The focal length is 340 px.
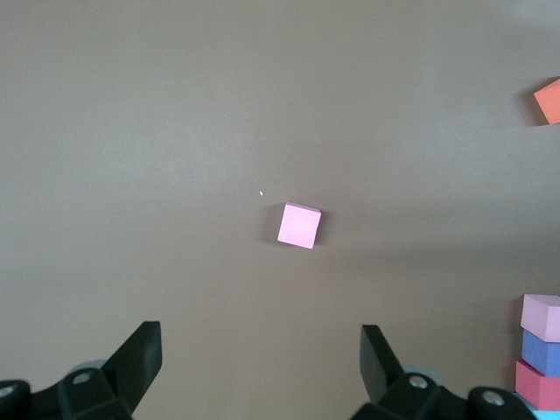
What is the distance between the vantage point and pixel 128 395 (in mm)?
124

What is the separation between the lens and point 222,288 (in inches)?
25.08

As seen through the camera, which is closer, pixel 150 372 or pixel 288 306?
pixel 150 372

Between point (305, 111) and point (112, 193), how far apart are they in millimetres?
384

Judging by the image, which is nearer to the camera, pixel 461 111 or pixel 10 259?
pixel 461 111

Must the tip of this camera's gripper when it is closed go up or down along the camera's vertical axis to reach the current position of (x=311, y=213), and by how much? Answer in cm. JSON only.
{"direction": "up", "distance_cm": 6.3}

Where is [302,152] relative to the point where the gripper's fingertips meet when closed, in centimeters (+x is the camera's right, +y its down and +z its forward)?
(4.5, -17.1, 44.3)

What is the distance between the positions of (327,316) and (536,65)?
0.575 m

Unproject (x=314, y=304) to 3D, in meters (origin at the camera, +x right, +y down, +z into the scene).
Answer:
(0.060, 0.171, 0.636)

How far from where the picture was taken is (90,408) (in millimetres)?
94

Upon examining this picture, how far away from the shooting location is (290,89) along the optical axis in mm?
596

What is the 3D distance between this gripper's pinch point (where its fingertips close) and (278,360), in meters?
0.533

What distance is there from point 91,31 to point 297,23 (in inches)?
14.31

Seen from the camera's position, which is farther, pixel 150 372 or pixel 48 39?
pixel 48 39

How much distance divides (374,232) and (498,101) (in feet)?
1.030

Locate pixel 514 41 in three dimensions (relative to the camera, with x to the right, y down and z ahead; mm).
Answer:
(398, -296, 579)

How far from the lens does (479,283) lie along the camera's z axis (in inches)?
24.57

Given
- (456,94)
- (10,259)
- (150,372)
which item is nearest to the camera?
(150,372)

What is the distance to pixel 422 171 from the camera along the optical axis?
1.986 ft

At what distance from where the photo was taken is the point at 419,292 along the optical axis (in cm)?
62.8

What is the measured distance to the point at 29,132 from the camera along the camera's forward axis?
615mm

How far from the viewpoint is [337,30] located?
1.916ft

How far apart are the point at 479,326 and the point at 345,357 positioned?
26.0 centimetres

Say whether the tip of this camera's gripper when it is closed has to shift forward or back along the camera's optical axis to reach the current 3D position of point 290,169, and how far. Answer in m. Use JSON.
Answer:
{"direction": "forward", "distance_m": 0.447}

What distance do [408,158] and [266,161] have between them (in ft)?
0.831

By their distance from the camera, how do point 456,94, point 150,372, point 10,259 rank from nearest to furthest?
point 150,372 < point 456,94 < point 10,259

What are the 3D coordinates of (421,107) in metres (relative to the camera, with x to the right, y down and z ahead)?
(0.244, -0.188, 0.594)
